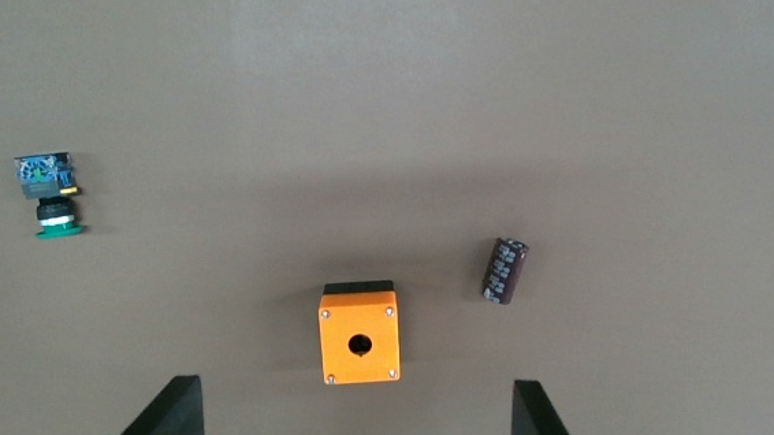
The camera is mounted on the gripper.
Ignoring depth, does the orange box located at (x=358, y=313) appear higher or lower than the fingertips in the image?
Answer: higher
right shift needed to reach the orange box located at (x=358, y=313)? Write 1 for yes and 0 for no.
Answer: 0
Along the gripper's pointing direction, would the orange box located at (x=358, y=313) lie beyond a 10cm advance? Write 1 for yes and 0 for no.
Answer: 1
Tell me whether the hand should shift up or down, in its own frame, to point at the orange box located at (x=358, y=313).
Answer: down
